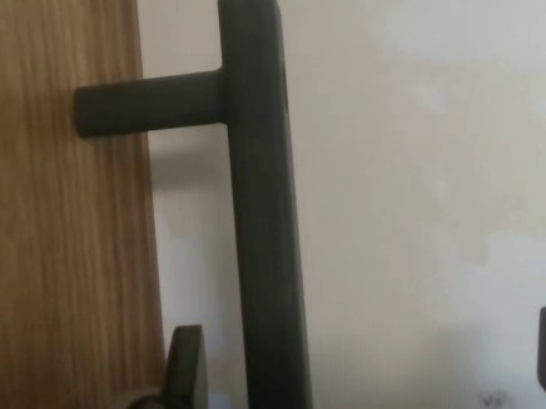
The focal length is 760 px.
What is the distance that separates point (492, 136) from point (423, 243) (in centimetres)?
3.9

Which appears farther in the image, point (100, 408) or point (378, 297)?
point (378, 297)

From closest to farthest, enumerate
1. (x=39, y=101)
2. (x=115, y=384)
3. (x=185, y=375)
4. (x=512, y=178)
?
(x=185, y=375) → (x=39, y=101) → (x=115, y=384) → (x=512, y=178)

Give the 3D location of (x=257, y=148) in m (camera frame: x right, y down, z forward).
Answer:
(-0.004, -0.014, 0.184)

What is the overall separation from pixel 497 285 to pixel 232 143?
10.3 centimetres

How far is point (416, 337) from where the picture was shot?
0.243 m

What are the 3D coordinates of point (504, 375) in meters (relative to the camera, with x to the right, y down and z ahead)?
(0.071, 0.053, 0.239)

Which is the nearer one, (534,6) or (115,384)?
(115,384)

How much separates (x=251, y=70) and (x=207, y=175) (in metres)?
0.076

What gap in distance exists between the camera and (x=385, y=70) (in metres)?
0.247

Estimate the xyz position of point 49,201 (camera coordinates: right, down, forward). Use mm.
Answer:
(-53, -1, 177)

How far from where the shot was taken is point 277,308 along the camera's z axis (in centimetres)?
18.2

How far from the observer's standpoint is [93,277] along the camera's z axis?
0.199 meters

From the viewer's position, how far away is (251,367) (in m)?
0.183

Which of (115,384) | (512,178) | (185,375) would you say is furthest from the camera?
(512,178)

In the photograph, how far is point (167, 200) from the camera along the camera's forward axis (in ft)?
0.848

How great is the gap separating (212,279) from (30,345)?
99mm

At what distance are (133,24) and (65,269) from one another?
104 mm

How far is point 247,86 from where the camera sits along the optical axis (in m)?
0.186

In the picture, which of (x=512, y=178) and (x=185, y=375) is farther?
(x=512, y=178)

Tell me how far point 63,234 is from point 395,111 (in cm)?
11.6

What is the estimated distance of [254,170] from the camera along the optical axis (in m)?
0.184

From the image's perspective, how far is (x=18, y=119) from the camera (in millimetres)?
166
